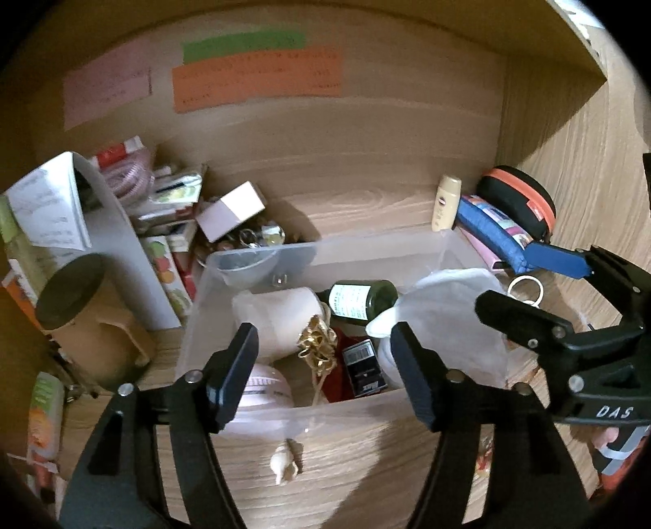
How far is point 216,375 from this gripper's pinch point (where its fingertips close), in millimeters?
67

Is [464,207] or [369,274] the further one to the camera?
[464,207]

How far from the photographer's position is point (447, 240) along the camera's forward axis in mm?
256

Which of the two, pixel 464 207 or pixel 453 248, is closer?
pixel 453 248

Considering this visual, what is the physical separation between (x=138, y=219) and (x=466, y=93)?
0.474m

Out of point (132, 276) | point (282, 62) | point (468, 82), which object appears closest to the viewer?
point (132, 276)

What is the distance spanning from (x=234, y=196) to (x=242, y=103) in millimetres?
119

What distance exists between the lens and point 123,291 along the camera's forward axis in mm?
193

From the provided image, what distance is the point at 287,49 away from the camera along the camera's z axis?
21.1cm

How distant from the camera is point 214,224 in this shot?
0.245 m

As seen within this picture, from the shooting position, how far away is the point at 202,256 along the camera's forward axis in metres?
0.253

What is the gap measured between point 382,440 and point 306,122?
0.342m

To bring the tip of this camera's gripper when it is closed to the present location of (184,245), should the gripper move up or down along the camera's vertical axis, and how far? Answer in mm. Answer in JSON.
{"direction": "up", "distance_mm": 52}

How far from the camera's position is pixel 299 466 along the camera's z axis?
140 millimetres

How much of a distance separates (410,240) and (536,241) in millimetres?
211

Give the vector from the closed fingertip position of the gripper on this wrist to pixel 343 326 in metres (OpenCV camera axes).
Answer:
(0.017, 0.027, 0.105)

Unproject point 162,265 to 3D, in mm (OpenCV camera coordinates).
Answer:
(-158, 2, 207)

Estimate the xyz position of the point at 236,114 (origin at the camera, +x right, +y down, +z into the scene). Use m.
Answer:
(-0.105, -0.175, 0.245)

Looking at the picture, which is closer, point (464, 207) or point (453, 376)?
point (453, 376)

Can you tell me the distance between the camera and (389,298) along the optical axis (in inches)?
7.94

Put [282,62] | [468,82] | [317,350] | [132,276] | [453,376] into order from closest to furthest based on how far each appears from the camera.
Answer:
[453,376], [317,350], [132,276], [282,62], [468,82]

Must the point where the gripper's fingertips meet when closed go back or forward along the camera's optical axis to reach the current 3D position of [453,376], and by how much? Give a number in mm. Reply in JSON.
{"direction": "back", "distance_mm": 59}

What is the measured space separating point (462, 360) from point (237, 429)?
0.156 m

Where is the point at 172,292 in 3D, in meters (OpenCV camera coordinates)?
(-0.161, 0.032, 0.227)

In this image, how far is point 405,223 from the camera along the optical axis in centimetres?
40.7

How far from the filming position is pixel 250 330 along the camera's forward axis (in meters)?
0.103

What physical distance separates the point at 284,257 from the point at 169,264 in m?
0.116
